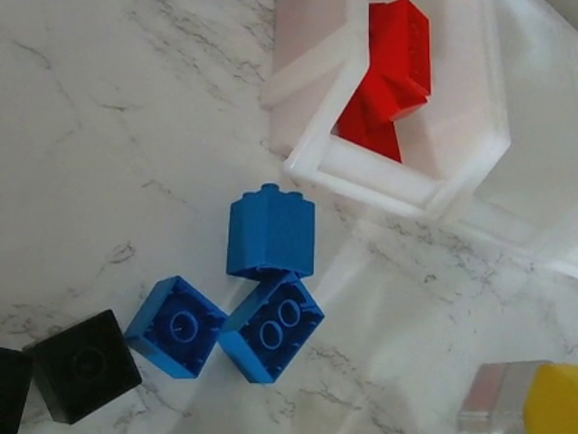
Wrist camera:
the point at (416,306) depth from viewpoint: 36.4 cm
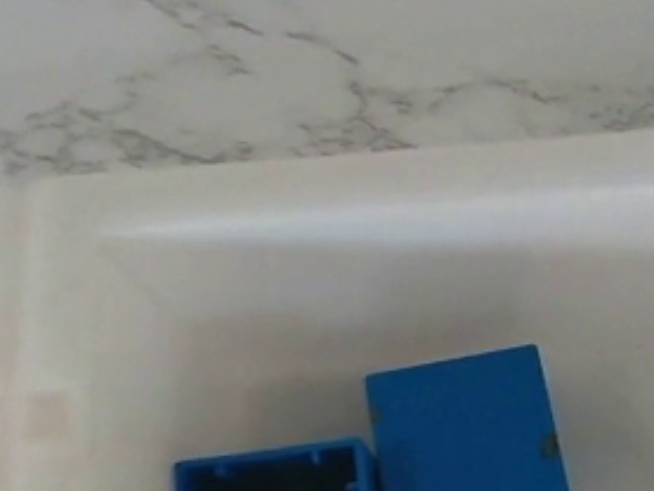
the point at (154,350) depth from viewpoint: 14.8 cm
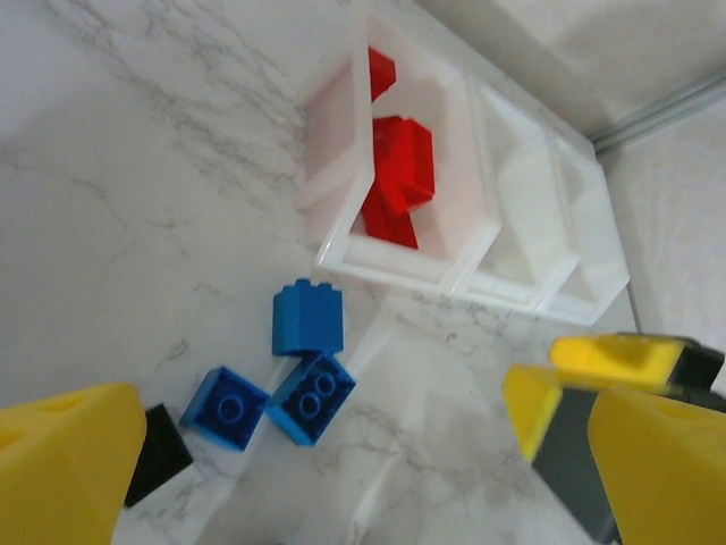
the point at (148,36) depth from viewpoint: 27.9 cm
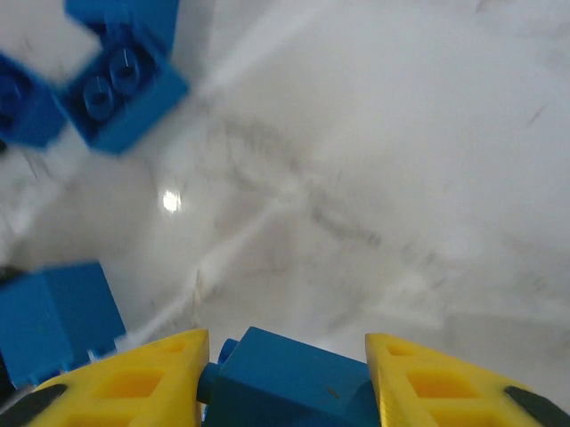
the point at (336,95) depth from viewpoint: 14.7 cm
